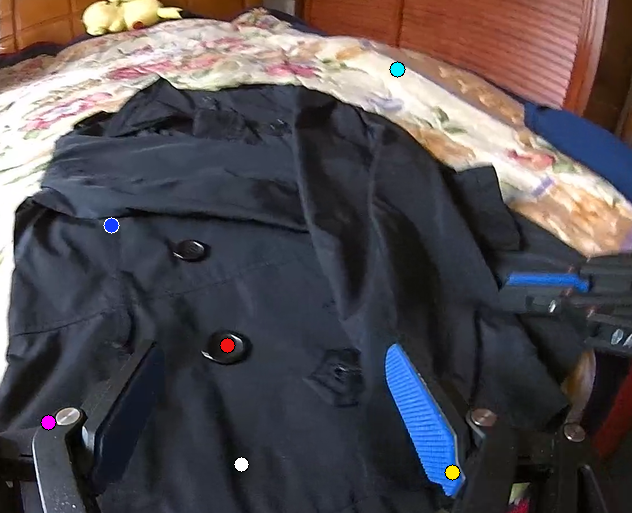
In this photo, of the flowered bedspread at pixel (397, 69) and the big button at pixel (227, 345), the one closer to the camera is the big button.
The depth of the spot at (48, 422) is 5.7cm.
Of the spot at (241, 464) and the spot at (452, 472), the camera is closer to the spot at (452, 472).
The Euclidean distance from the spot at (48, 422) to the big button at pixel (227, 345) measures 11.9cm.
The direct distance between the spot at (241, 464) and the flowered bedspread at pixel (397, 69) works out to 76.3cm.
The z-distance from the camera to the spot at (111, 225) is 25.2cm.
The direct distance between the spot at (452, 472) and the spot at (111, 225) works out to 28.5cm.
